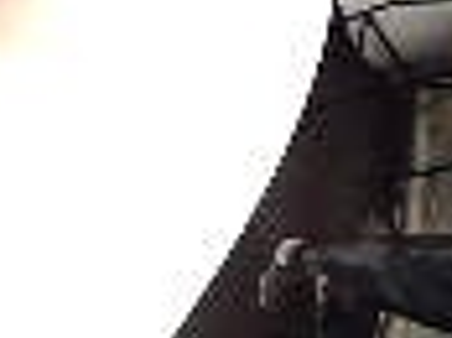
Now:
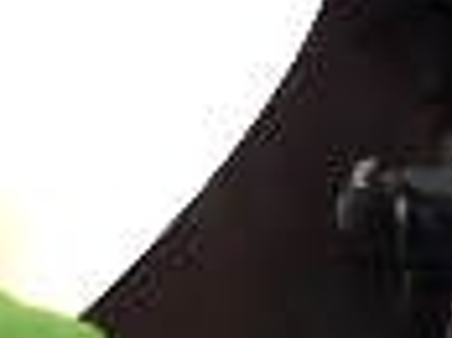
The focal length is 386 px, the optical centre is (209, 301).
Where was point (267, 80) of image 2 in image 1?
[215, 243]
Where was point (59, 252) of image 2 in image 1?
out of view
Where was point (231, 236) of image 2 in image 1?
hidden
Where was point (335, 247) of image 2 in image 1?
[251, 327]
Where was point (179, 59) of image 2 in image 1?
[91, 218]
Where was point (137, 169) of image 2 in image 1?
out of view
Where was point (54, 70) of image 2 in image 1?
out of view
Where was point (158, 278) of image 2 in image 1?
out of view
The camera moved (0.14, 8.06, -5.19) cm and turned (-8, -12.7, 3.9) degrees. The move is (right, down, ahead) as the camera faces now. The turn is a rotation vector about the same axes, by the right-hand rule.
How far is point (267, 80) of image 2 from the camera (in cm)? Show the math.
Match in image 1: (215, 243)
Lens distortion: too large to triangulate
Depth: about 20.6 cm
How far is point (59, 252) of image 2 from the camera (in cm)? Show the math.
Match in image 1: out of view, so can't triangulate
Depth: about 16.6 cm
